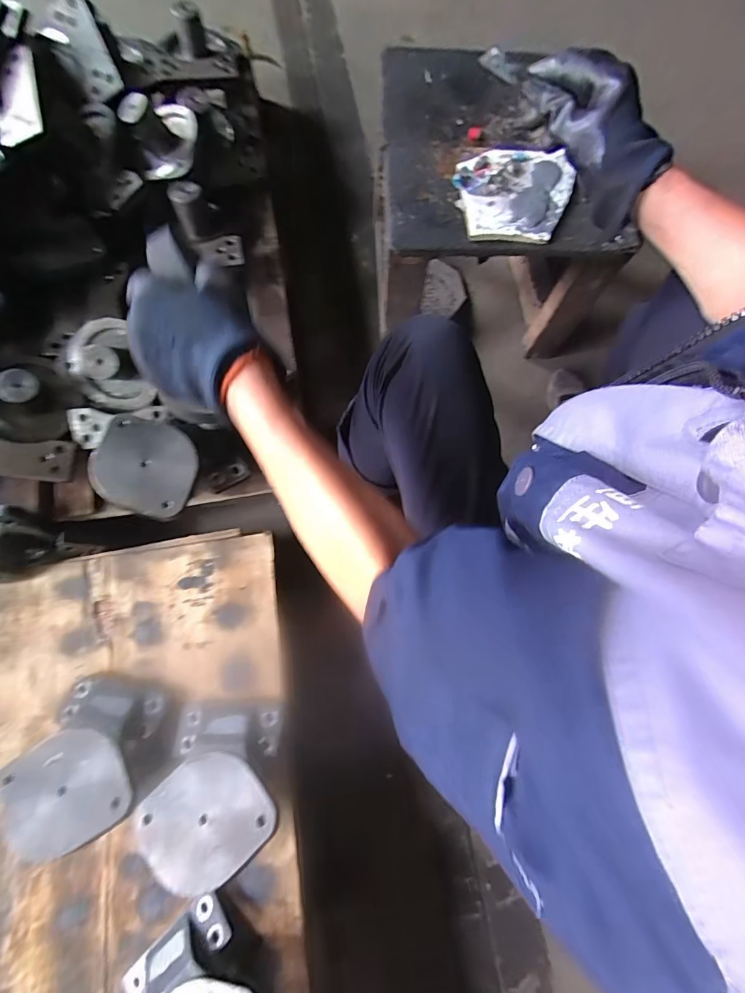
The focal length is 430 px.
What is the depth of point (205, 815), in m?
0.497
